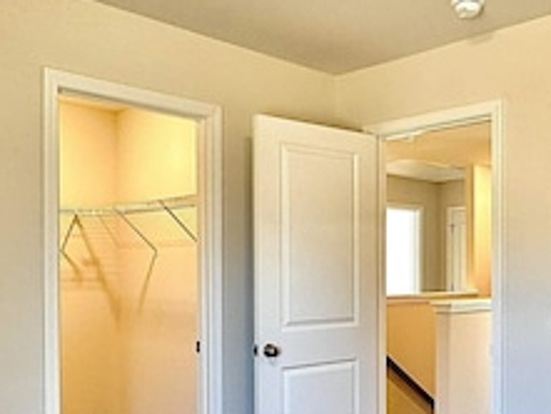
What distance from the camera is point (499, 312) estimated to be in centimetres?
298

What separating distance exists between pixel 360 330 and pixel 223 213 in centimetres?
95

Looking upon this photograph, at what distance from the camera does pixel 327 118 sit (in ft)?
12.9

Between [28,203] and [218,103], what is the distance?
1043mm

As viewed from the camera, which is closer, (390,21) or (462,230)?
(390,21)

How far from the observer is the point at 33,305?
275 cm

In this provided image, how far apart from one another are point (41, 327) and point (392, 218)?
19.5ft

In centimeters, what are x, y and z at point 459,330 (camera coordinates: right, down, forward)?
(135, 90, 473)

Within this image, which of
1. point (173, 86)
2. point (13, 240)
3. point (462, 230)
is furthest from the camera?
point (462, 230)

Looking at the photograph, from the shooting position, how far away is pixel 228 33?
3.35 metres

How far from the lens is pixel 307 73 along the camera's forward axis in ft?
12.6

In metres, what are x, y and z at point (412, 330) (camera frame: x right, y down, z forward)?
(1.15, 1.03, 5.45)

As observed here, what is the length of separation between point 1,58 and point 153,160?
77.6 inches

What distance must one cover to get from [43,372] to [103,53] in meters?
1.33

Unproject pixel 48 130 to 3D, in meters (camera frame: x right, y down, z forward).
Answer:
(-0.86, -0.28, 2.83)

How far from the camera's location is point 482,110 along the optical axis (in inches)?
124

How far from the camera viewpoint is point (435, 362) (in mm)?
4902

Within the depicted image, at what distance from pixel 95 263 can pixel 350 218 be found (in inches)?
85.5

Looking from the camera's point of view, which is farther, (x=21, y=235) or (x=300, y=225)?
(x=300, y=225)

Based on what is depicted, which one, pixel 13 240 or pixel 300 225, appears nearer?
pixel 13 240

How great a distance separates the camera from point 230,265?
133 inches

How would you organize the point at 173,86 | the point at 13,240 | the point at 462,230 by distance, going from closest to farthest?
the point at 13,240
the point at 173,86
the point at 462,230

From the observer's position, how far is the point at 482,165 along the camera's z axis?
6.36 meters
